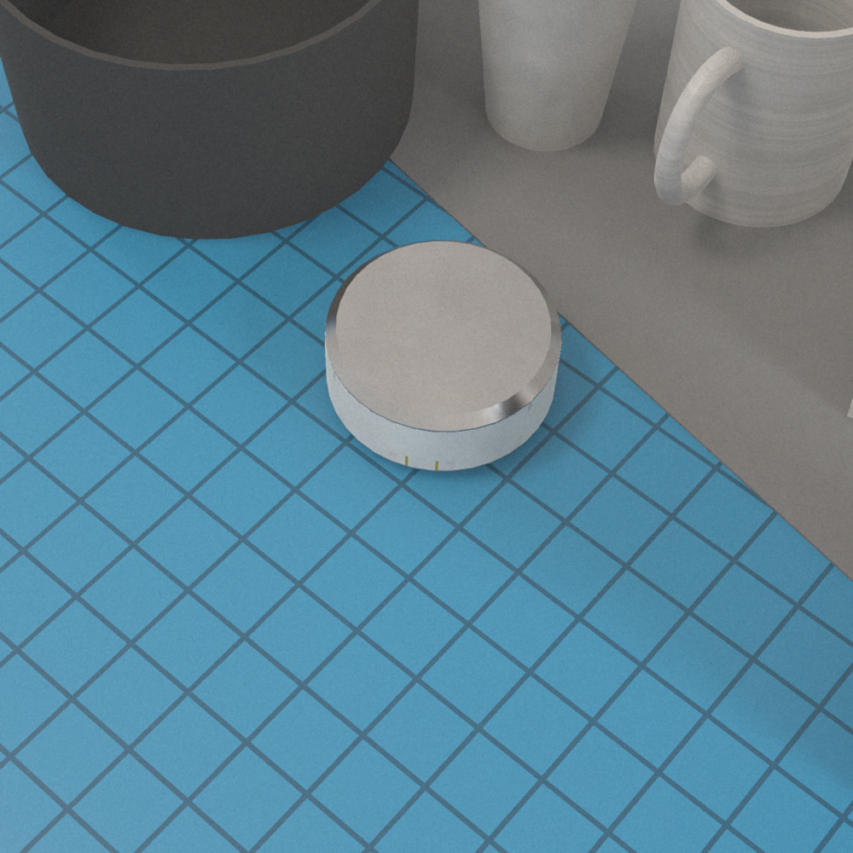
From this vantage point, how far off is the spot at (802, 36)? (Unit: m) Format: JSON
Answer:
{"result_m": 0.601}
Find the depth of the spot at (2, 561). (Unit: m) Format: JSON
Answer:
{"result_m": 0.598}
Tell me if the spot at (661, 478) is nearer to the camera than 1 metre. Format: JSON
Answer:
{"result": true}
how far away is the spot at (221, 56) from the camera in this shot
(Unit: m) Format: JSON
Answer:
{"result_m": 0.726}
Camera-to-mug @ (757, 109) range? (Unit: m) Format: JSON
Answer:
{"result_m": 0.633}
